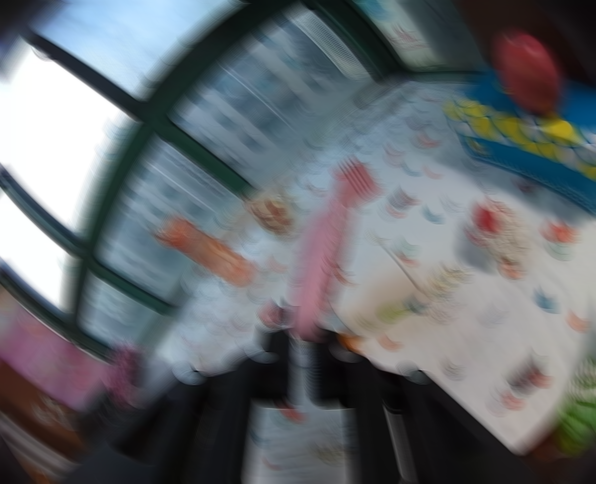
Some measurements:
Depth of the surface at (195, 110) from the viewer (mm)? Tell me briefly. Depth: 516 mm.
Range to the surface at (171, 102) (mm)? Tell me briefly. Its depth is about 458 mm.
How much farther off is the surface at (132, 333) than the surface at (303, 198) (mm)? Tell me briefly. The gap is 350 mm.
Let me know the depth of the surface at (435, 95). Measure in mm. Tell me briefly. About 370 mm.
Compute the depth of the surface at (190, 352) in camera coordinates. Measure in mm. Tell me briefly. Depth: 553 mm.
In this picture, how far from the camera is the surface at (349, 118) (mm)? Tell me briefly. It's roughly 586 mm from the lens.
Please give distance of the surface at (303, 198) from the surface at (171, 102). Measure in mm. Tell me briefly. About 465 mm.
